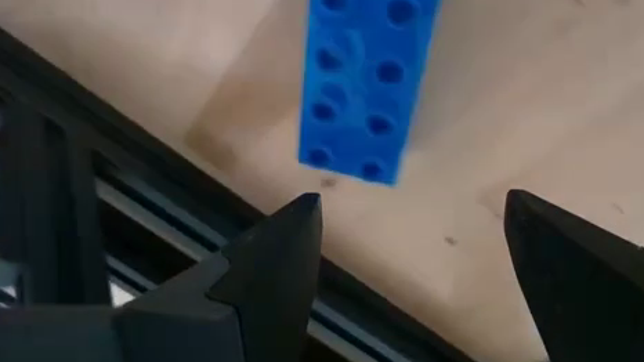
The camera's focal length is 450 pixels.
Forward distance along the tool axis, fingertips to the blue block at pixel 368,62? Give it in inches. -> ~0.8 in
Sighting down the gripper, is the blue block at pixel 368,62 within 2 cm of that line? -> No
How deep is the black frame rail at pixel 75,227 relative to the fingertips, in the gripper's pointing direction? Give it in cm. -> ~3.3 cm
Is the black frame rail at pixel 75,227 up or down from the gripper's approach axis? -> Down
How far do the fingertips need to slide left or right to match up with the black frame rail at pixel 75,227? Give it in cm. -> Left 10.9 cm
